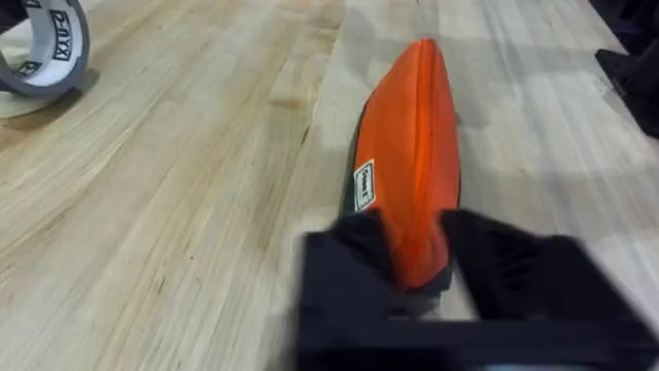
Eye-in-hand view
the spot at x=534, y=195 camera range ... 33.8 centimetres
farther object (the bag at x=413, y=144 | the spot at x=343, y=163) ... the spot at x=343, y=163
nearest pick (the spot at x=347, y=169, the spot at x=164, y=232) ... the spot at x=164, y=232
